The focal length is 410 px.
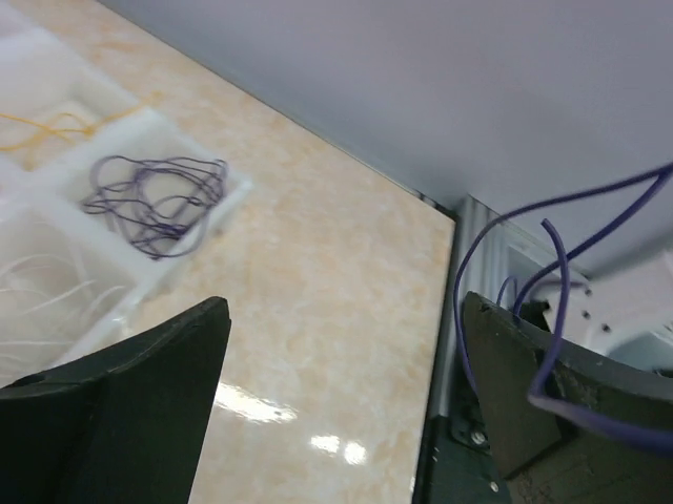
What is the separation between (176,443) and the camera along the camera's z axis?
0.102 metres

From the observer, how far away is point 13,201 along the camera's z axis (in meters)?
0.304

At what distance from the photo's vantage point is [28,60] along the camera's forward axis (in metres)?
0.382

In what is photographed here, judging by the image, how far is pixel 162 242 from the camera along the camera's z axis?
42.3 cm

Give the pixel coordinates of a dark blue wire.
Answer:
[564, 282]

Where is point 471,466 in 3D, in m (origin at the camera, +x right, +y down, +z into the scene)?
(0.144, 0.239, 0.454)

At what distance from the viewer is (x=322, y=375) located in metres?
0.435

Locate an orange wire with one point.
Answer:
[42, 126]

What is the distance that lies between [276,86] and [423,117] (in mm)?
234

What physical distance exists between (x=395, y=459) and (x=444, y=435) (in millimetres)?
70

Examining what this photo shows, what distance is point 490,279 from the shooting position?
63.2cm

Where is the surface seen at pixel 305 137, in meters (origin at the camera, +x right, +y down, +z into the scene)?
(-0.054, -0.171, 0.608)

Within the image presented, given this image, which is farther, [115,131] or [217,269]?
[217,269]

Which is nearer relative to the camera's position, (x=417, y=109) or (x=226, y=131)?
(x=226, y=131)

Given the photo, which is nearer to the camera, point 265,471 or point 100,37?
point 265,471

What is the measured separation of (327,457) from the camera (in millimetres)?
395

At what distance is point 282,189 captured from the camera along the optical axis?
21.15 inches

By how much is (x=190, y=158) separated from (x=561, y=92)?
19.20 inches

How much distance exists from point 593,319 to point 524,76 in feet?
1.129
